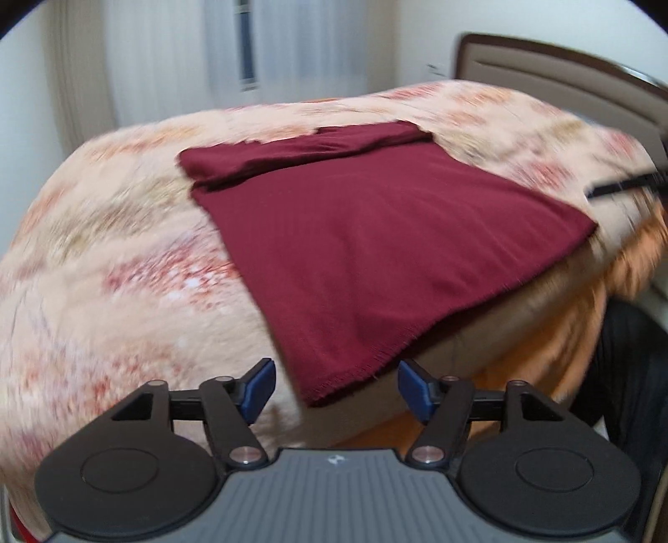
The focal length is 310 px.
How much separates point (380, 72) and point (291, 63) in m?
0.886

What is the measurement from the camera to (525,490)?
0.148 ft

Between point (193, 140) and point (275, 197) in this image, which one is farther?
point (193, 140)

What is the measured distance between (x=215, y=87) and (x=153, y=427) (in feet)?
9.257

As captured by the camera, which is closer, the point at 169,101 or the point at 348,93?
the point at 169,101

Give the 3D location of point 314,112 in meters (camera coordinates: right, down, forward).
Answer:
(-0.059, -0.457, 0.707)

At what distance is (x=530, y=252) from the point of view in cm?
26.6

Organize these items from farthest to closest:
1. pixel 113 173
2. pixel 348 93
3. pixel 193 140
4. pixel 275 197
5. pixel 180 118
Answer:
pixel 348 93
pixel 180 118
pixel 193 140
pixel 113 173
pixel 275 197

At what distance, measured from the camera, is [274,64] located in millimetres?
2139

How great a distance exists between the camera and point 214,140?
1.820 feet

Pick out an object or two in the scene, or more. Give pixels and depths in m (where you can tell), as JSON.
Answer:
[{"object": "brown headboard", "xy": [563, 70]}, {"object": "dark red soft cloth shirt", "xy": [375, 250], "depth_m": 0.252}]

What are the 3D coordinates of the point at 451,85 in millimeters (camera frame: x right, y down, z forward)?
(420, -750, 900)

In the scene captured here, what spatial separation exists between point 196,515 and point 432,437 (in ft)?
0.182

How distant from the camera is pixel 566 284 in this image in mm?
283

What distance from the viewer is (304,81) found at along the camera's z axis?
233.0 centimetres

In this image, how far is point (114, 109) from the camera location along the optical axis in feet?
5.597

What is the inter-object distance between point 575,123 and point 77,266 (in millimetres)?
1267

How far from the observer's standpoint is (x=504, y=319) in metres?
0.243
